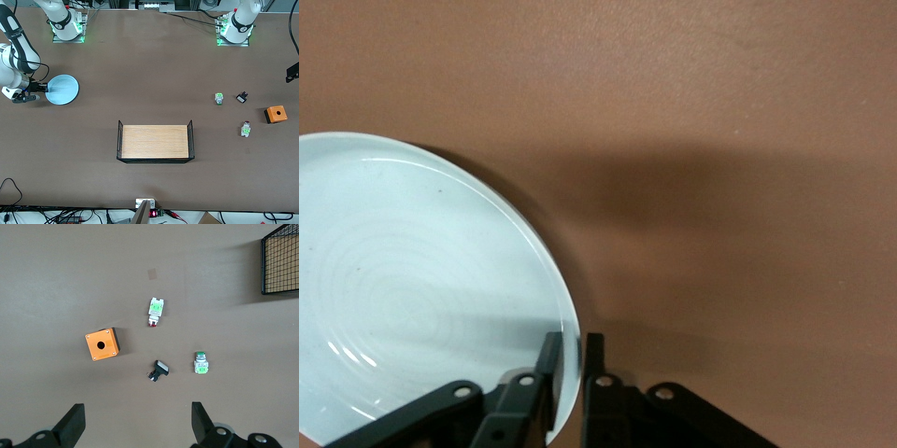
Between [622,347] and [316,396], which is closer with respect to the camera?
[622,347]

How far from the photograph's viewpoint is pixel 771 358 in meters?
0.166

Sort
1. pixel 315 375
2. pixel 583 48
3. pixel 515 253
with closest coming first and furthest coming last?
pixel 583 48
pixel 515 253
pixel 315 375

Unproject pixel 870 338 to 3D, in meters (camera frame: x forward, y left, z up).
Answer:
(0.157, -0.118, -0.050)

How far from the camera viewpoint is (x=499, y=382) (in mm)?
181

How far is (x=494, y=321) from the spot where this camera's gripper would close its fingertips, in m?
0.044

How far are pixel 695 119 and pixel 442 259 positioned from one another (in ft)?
0.422

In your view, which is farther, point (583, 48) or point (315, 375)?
point (315, 375)

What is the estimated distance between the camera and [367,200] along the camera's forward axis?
0.540 feet

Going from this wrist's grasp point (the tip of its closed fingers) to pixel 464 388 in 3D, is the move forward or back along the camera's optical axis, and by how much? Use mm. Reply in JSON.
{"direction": "back", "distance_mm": 50}

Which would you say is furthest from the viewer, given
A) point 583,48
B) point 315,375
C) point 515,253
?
point 315,375

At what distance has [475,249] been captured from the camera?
0.165m

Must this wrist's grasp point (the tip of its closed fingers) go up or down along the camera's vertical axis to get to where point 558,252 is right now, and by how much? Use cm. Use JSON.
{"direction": "up", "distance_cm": 4.8}

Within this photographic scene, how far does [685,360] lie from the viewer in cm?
17.2

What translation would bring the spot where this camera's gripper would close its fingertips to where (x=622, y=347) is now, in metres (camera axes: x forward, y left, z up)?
(0.010, -0.021, 0.001)

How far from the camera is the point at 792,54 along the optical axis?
5.04 inches

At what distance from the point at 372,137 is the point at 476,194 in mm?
47

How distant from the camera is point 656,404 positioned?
10.5 cm

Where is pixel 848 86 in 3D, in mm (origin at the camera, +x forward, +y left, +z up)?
(129, -89, 50)

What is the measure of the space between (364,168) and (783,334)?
0.202m

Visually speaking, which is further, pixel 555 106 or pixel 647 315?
pixel 647 315

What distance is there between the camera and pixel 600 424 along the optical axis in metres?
0.092

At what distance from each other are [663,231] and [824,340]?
88mm

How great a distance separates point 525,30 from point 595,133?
0.154 feet

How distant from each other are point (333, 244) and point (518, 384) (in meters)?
0.128

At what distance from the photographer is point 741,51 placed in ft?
0.426

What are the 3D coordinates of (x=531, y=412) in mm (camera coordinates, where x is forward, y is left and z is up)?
(101, 19, -53)
